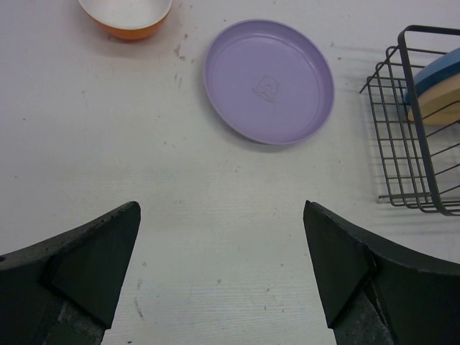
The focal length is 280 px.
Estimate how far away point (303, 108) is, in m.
0.421
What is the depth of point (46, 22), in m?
0.370
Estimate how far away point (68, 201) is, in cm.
32.8
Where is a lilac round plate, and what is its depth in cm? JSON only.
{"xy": [269, 82], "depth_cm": 42.0}
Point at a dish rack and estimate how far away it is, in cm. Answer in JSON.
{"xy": [435, 181], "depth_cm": 32.0}
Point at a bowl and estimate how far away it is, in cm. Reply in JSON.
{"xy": [128, 19], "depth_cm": 39.5}
